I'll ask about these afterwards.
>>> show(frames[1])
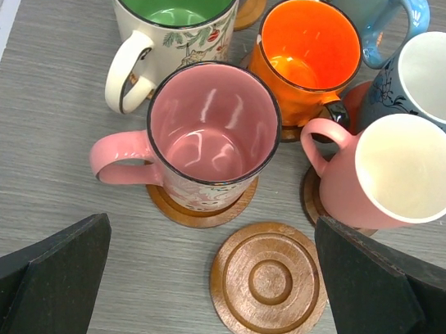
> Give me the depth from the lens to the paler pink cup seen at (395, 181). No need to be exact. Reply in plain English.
12 inches from the camera.
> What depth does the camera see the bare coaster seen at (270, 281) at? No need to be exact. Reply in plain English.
Close to 13 inches.
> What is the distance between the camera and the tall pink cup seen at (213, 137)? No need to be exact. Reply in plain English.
The camera is 13 inches from the tall pink cup seen at (213, 137).
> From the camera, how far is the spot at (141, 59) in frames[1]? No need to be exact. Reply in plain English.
The spot at (141, 59) in frames[1] sits about 11 inches away.
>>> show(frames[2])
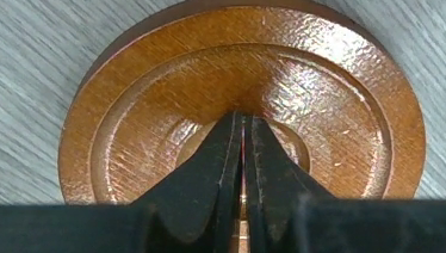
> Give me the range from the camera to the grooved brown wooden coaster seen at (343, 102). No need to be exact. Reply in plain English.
About 6 inches from the camera.
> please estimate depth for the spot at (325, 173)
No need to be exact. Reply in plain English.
Roughly 6 inches from the viewpoint.
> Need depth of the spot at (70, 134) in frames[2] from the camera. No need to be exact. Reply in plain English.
It's roughly 6 inches from the lens.
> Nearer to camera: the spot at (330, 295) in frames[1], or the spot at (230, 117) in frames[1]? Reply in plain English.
It's the spot at (330, 295) in frames[1].
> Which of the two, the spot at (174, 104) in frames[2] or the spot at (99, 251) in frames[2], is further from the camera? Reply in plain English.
The spot at (174, 104) in frames[2], I'd say.
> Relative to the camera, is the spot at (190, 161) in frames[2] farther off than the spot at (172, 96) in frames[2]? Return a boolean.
false
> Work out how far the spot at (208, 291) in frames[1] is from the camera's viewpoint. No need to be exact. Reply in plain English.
About 13 inches.
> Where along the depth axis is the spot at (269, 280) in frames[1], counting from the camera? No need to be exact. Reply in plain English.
13 inches from the camera.
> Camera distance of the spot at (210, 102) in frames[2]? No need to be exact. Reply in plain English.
It's about 6 inches away.
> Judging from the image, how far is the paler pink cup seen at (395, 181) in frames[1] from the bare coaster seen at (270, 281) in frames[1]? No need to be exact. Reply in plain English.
It's about 6 inches.
